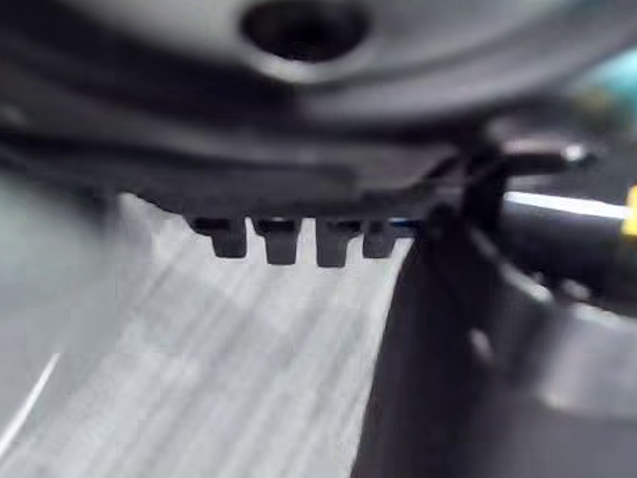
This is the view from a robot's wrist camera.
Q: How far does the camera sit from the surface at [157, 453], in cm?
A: 53.9 cm
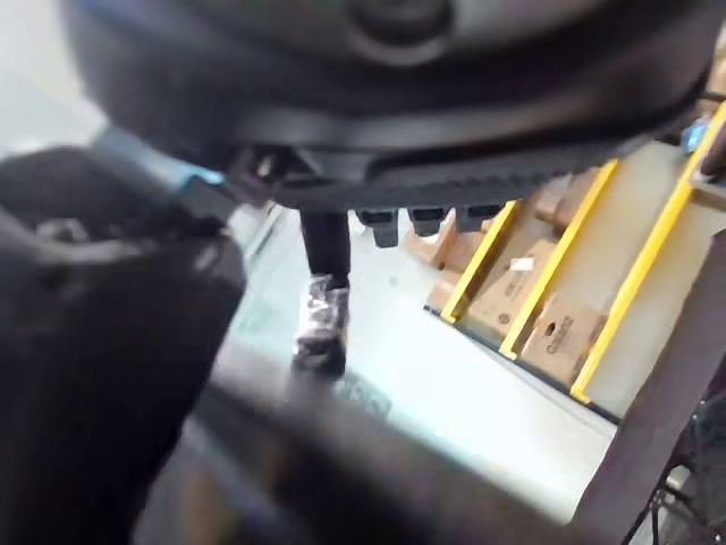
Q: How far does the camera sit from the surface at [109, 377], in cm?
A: 4.6 cm
